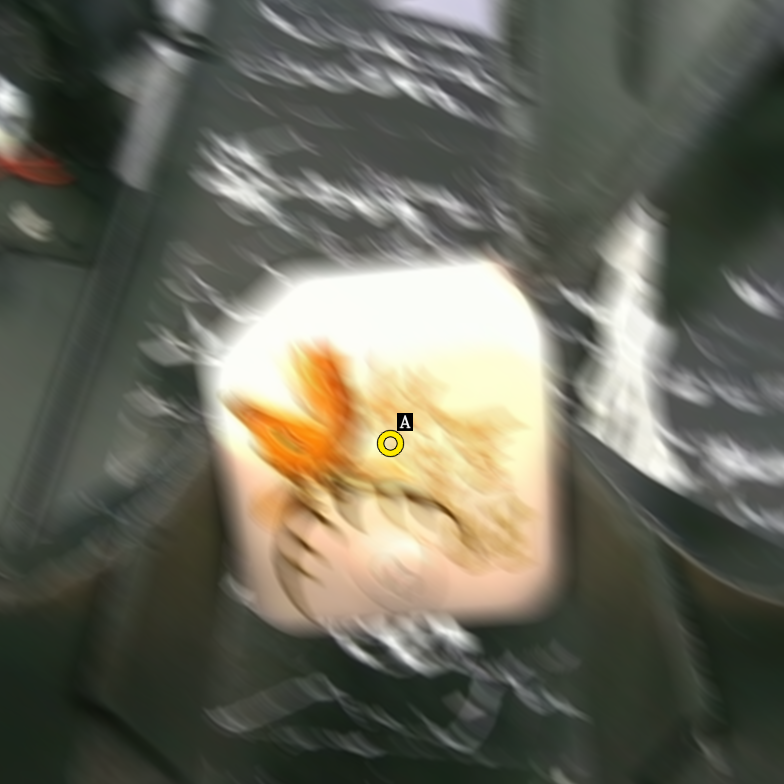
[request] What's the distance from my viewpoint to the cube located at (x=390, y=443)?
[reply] 4.7in
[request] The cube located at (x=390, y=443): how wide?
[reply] 2.1in
